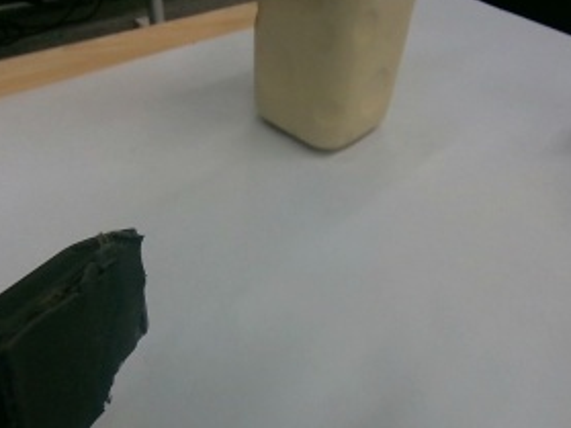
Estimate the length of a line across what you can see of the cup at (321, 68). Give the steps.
True span ≈ 9.7 cm
Opposite edges: (254, 68), (398, 68)
Span in pixels = 398 - 254 = 144 px
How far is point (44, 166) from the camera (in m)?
0.27
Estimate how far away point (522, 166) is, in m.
0.34
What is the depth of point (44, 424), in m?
0.06
